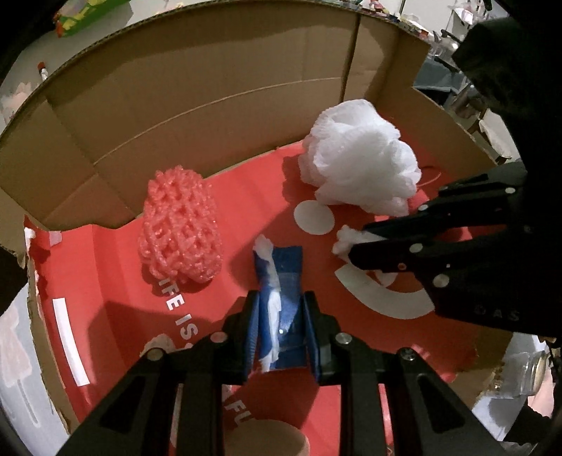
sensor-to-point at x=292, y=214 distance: 16 cm.
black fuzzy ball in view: False.
